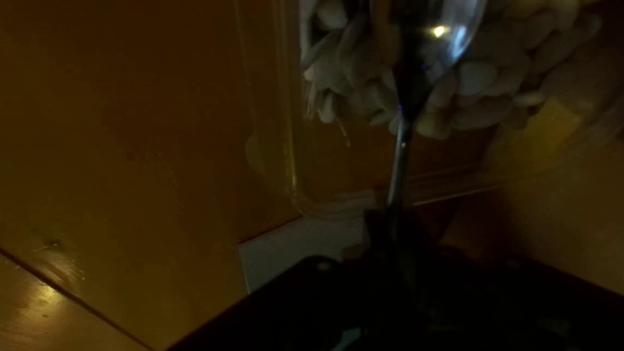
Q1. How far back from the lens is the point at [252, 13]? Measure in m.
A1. approximately 0.156m

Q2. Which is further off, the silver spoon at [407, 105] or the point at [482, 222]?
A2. the point at [482, 222]

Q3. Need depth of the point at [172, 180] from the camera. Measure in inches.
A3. approximately 8.7in

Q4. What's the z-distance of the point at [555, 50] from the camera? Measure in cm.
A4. approximately 15.5cm

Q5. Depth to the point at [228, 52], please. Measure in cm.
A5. approximately 16.7cm

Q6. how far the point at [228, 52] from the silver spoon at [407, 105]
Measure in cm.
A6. approximately 7.8cm

